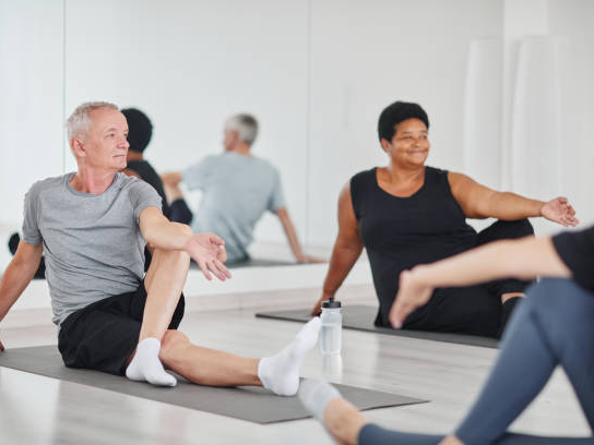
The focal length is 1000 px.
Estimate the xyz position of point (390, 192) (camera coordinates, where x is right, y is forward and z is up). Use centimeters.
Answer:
(39, 422, 13)

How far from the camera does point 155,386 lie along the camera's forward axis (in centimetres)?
295

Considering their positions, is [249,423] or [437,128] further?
[437,128]

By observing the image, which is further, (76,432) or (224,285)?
(224,285)

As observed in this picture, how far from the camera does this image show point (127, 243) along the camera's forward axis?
10.3 feet

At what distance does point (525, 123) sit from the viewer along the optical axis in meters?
5.99

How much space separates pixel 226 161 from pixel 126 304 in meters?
2.40

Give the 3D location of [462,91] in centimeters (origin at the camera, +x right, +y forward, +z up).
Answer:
(110, 670, 88)

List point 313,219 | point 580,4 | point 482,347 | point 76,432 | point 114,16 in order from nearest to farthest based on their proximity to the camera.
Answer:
point 76,432
point 482,347
point 114,16
point 313,219
point 580,4

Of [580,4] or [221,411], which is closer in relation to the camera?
[221,411]

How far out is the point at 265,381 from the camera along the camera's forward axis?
276 cm

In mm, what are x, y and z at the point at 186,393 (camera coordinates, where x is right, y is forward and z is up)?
(-315, 2851, -485)

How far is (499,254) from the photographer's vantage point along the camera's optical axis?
165 centimetres

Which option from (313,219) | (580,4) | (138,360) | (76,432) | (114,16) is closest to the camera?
(76,432)

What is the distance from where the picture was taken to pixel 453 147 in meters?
6.76

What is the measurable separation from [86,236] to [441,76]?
13.0 feet

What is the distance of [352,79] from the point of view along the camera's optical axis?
596 centimetres

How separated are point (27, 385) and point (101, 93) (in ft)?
6.84

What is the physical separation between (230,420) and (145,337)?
1.46ft

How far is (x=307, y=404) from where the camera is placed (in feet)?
6.79

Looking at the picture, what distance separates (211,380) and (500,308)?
157 centimetres

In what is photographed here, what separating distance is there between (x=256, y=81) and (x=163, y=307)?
9.39ft

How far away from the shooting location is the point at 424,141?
4.15 meters
